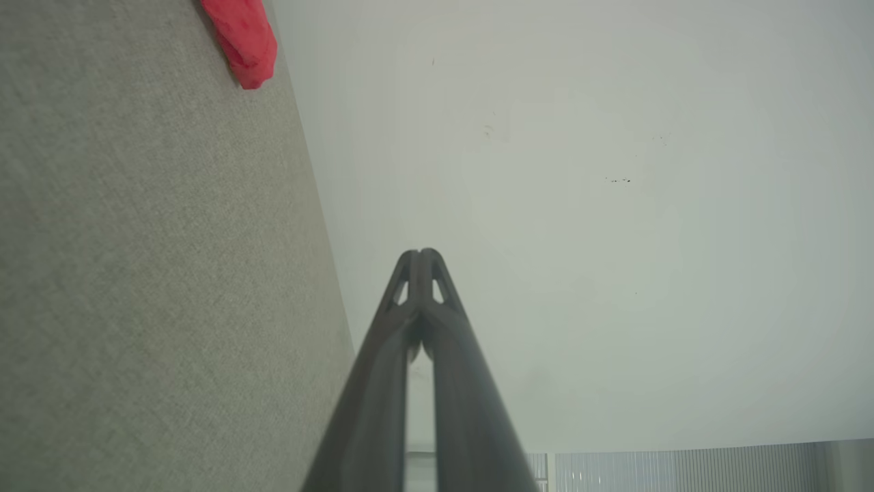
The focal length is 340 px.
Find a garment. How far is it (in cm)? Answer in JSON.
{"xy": [243, 41], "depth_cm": 20.3}
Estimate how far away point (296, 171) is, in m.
0.313
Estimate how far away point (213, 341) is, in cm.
19.4
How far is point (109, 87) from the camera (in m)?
0.132
